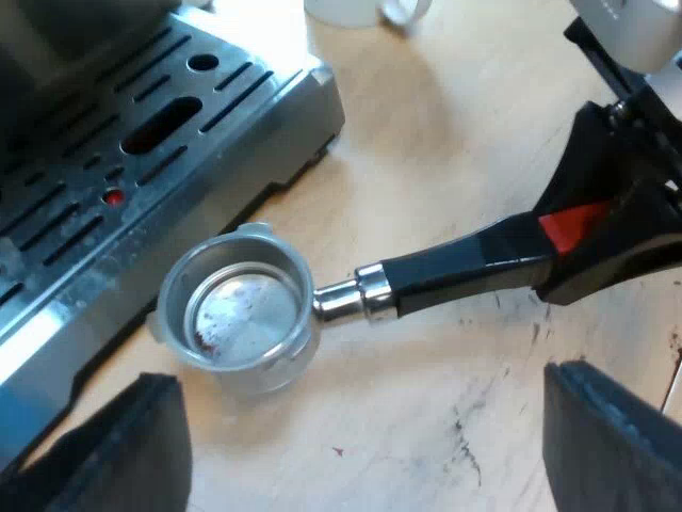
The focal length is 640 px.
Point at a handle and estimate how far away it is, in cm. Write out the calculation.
Pixel: (509, 255)
Opposite edges: (392, 293), (551, 242)
Size in the image = √((551 − 392)² + (293 − 242)²) = 167 px
True size ≈ 7.0 cm
Depth = focal length × true size ÷ size in the image = 640 × 7.0 ÷ 167 = 26.8 cm
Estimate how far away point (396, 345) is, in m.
0.343
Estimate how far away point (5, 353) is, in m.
0.270
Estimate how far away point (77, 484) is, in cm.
8.0
